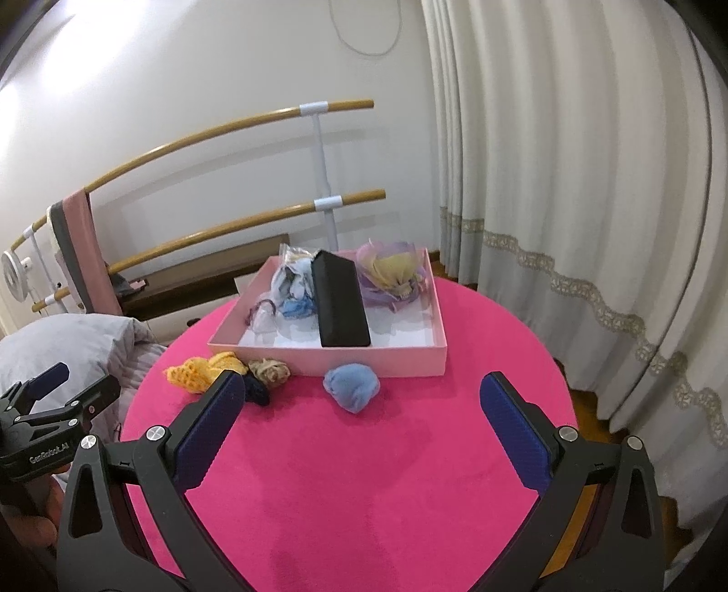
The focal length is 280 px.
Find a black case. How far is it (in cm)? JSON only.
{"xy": [342, 319], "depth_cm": 31.4}
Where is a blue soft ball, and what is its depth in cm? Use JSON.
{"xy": [352, 385], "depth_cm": 25.9}
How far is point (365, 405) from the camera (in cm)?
25.4
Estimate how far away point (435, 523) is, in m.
0.162
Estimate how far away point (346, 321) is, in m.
0.315
